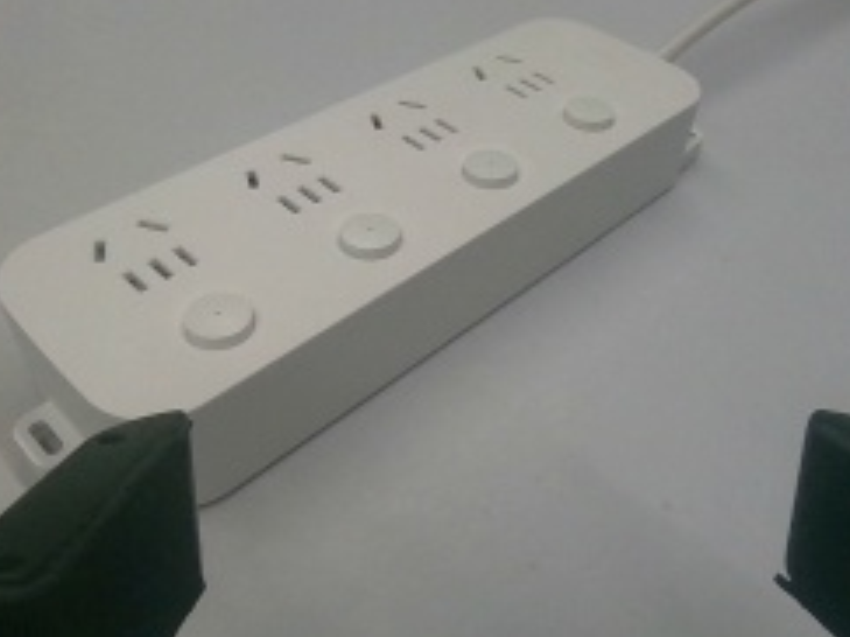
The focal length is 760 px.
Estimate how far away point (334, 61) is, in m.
0.29
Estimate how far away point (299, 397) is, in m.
0.17
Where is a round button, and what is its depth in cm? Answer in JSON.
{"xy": [222, 313], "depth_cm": 15.8}
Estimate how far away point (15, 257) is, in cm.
16.9
